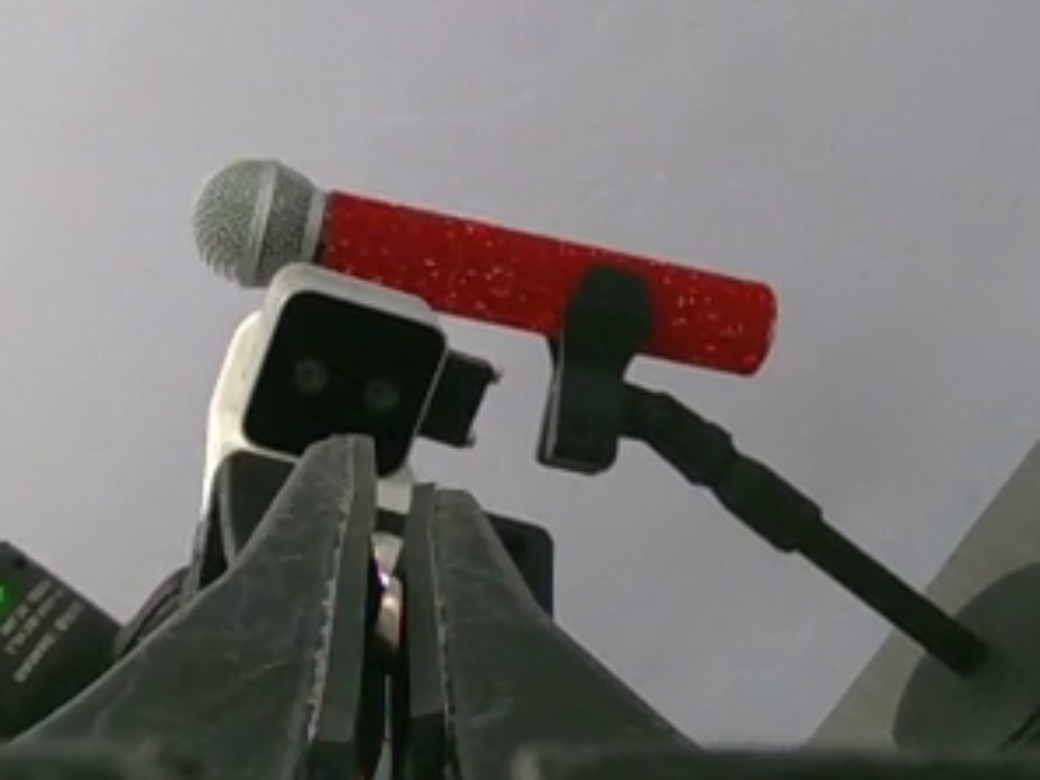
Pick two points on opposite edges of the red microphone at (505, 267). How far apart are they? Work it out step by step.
Physical size ≈ 23.0 cm
Opposite edges: (198, 212), (774, 316)
Size in the image = √((774 − 198)² + (316 − 212)²) = 585 px
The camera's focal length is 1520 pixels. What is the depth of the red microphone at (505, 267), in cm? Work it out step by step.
Distance from the camera = focal length × physical size ÷ size in the image = 1520 × 23.0 ÷ 585 = 59.8 cm
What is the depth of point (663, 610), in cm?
80.6
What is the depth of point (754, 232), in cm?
79.7
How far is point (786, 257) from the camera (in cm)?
79.8
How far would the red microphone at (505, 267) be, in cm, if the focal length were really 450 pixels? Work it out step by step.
Distance from the camera = focal length × physical size ÷ size in the image = 450 × 23.0 ÷ 585 = 17.7 cm
